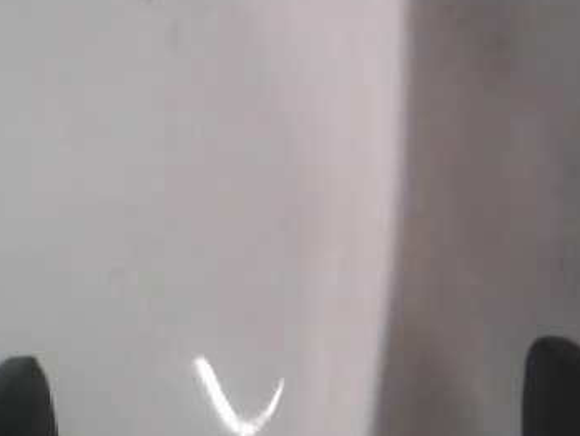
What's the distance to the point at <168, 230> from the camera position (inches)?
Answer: 7.3
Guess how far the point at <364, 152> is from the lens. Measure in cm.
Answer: 16.7
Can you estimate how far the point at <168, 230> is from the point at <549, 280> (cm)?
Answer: 8.4
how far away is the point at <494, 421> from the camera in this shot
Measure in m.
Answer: 0.111
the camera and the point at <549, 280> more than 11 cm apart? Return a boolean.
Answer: true
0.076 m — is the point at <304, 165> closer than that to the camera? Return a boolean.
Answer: false
